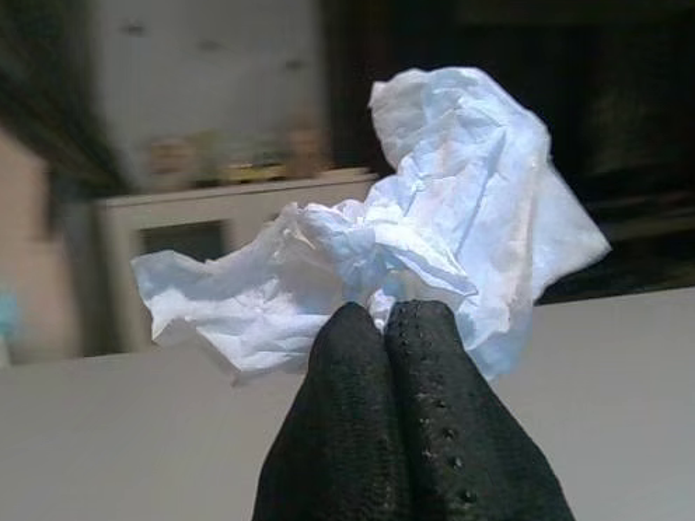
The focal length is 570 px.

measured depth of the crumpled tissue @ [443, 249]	0.116 metres
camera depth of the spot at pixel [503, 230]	0.127 metres
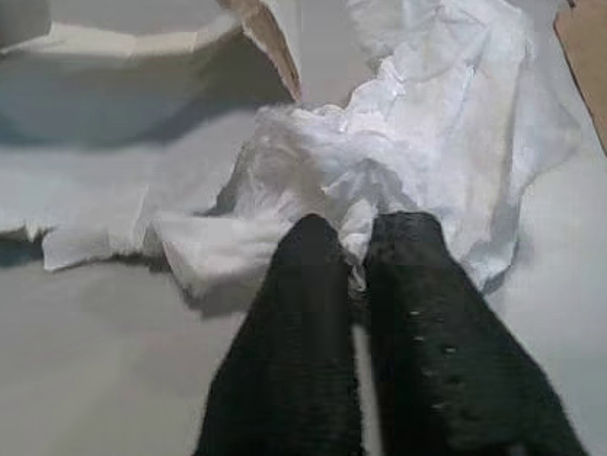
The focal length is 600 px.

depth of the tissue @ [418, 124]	0.116 metres
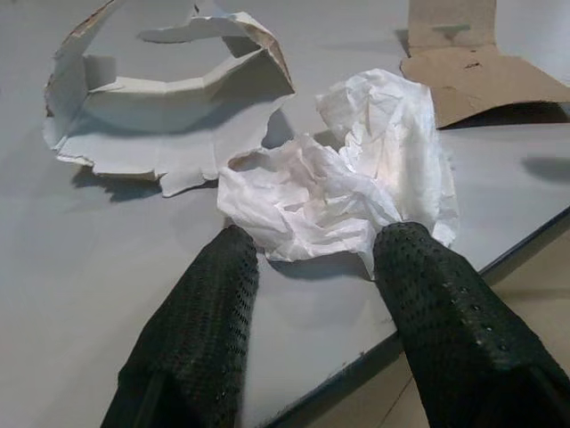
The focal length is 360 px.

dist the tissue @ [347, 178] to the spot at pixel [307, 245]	0.022 metres
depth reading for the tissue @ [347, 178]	0.102 metres
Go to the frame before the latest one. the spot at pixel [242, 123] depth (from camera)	0.150 metres
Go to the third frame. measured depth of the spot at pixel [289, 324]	0.094 metres
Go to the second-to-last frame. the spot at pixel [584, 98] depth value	0.149 metres
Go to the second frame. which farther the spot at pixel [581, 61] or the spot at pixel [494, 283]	the spot at pixel [581, 61]
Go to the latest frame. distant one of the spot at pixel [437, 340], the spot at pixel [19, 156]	the spot at pixel [19, 156]
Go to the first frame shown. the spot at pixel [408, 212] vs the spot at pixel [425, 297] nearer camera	the spot at pixel [425, 297]
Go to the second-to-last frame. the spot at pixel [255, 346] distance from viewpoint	0.068 metres
